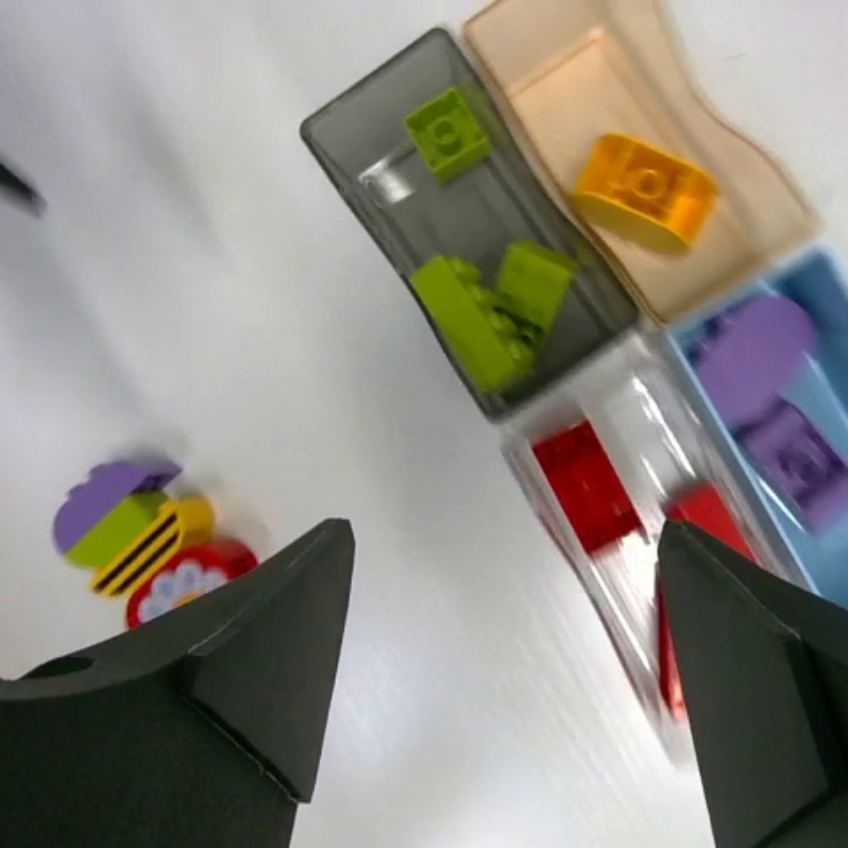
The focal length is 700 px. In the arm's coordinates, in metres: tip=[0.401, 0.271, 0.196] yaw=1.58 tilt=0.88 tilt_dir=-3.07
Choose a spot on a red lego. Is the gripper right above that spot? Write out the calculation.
Red lego: pixel (578, 469)
Where the gripper would land: (539, 485)
Offset right in the picture: about 0.020 m
Offset up in the picture: about 0.009 m
Picture right, in the arm's axes = (cos(yaw), sin(yaw)) = (cos(1.58), sin(1.58)) = (-0.009, 1.000)
Picture up, in the arm's axes = (-sin(yaw), cos(yaw)) = (-1.000, -0.009)
Move = offset right * picture right + offset up * picture up = 0.020 * (-0.009, 1.000) + 0.009 * (-1.000, -0.009) = (-0.009, 0.020) m
Target = tip + move = (0.401, 0.271) + (-0.009, 0.020) = (0.392, 0.291) m
Distance to move = sqrt((-0.009)^2 + 0.020^2) = 0.022 m
Lined up (within 0.02 m)? 0.022 >= 0.02, so no
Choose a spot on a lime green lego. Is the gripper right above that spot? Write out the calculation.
Lime green lego: pixel (453, 142)
Where the gripper would land: (539, 485)
Offset right in the picture: about -0.040 m
Offset up in the picture: about 0.169 m
Picture right, in the arm's axes = (cos(yaw), sin(yaw)) = (cos(1.58), sin(1.58)) = (-0.009, 1.000)
Picture up, in the arm's axes = (-sin(yaw), cos(yaw)) = (-1.000, -0.009)
Move = offset right * picture right + offset up * picture up = -0.040 * (-0.009, 1.000) + 0.169 * (-1.000, -0.009) = (-0.169, -0.042) m
Target = tip + move = (0.401, 0.271) + (-0.169, -0.042) = (0.232, 0.229) m
Distance to move = sqrt((-0.169)^2 + (-0.042)^2) = 0.174 m
Lined up (within 0.02 m)? 0.174 >= 0.02, so no
